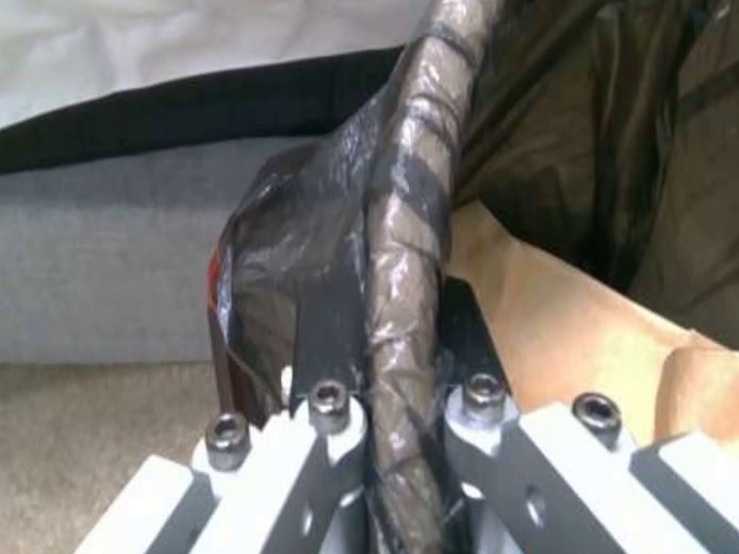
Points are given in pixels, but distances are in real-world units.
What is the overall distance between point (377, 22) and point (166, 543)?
22.0 centimetres

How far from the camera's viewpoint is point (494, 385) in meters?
0.102

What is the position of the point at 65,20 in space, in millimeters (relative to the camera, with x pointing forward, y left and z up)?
(212, 130, 82)

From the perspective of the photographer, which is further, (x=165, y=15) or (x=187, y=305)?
(x=187, y=305)

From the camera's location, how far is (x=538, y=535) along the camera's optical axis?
8.7 cm

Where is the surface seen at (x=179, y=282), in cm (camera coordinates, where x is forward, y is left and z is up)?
(38.6, 14.3, -0.3)

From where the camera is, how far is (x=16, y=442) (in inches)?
16.86

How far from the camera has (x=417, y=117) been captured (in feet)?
0.356

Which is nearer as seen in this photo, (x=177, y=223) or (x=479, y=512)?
(x=479, y=512)

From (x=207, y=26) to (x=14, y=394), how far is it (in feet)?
1.173

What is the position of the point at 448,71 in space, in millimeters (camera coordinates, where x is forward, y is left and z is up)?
(111, -16, 32)

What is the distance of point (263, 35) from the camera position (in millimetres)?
247

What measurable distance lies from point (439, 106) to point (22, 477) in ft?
1.505

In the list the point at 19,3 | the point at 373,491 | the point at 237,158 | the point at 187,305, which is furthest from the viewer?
the point at 187,305

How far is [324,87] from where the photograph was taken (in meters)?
0.345

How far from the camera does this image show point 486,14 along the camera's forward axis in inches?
4.54

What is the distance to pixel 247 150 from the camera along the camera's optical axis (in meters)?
0.356

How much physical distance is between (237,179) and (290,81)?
0.201ft

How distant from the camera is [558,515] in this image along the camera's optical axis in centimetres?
8.2

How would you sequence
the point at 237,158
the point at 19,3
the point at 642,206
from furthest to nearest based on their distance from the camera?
the point at 237,158, the point at 642,206, the point at 19,3

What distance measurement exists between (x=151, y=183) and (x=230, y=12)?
0.142 metres

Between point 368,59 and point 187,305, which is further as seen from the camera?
point 187,305

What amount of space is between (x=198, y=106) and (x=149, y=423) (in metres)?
0.236
